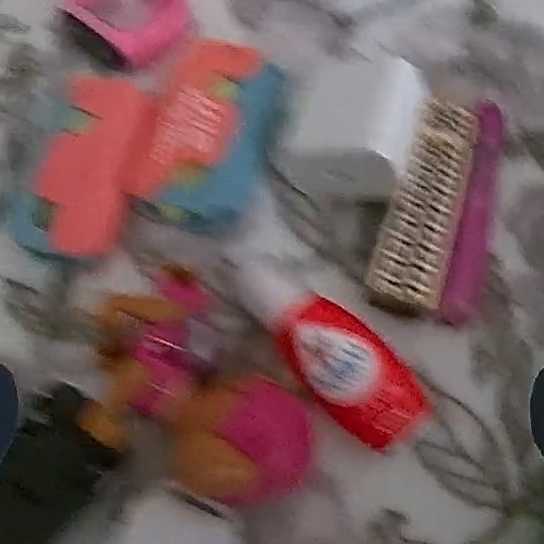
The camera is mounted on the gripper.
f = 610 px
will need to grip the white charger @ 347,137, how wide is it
Around 4.2 centimetres.
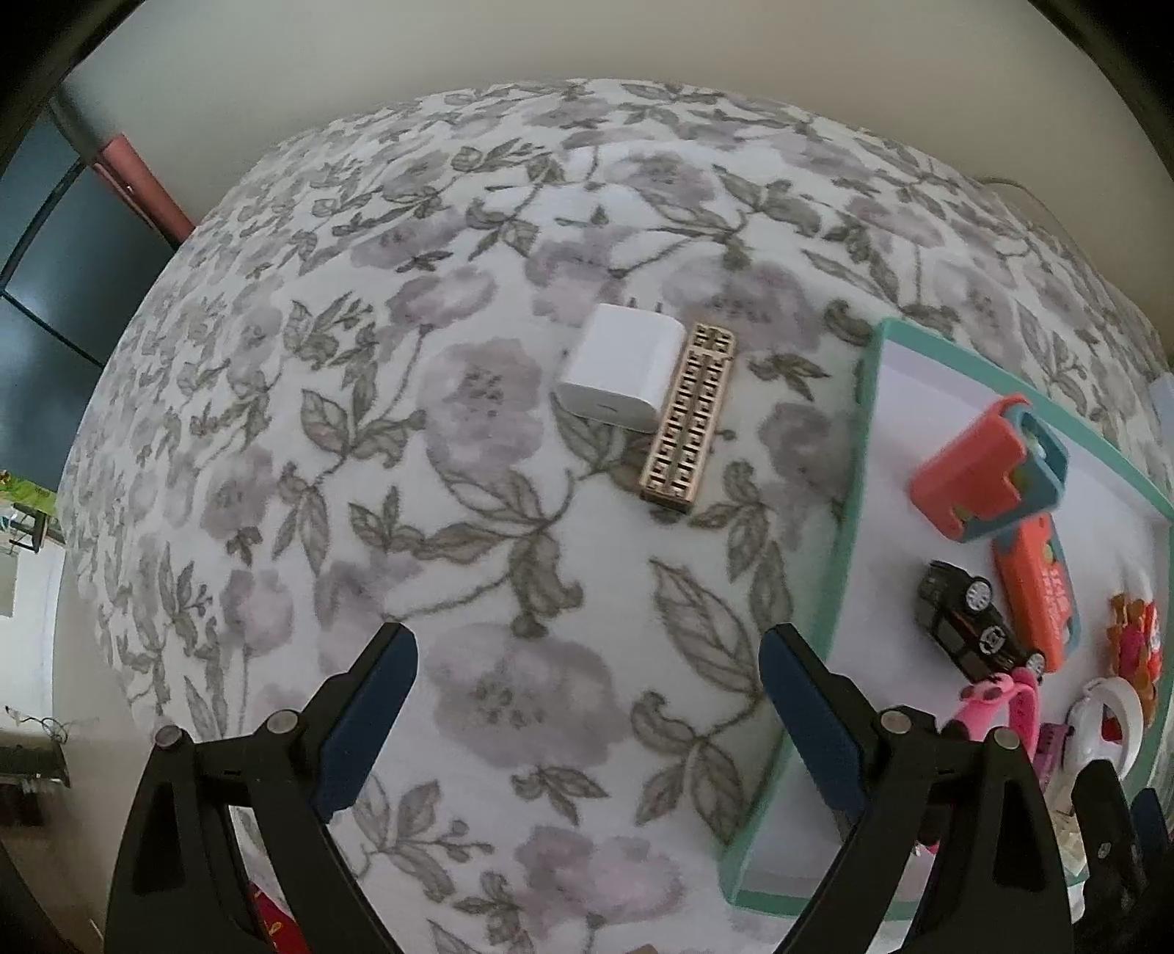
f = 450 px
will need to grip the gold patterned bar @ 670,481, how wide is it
Around 2.0 centimetres.
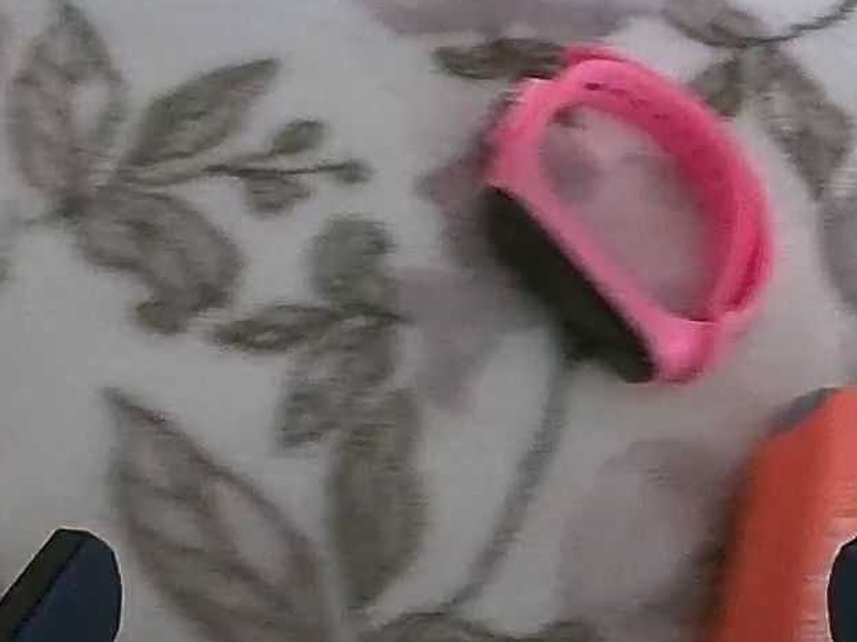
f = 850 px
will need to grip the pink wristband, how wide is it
Around 6.0 centimetres.
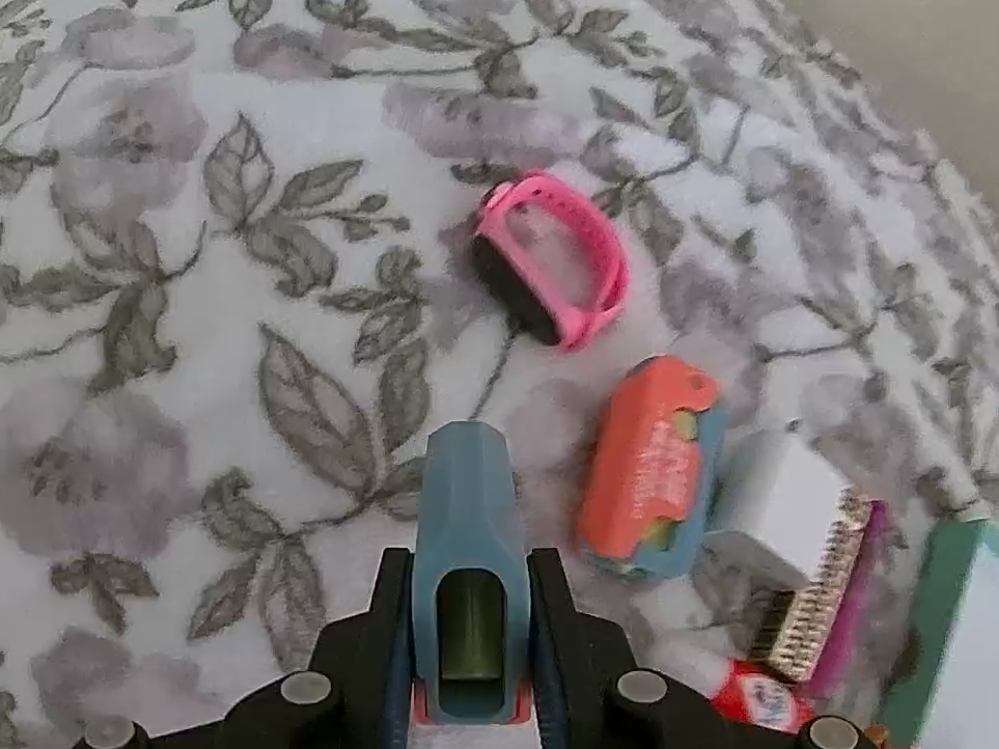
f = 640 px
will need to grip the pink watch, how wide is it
Around 6.2 centimetres.
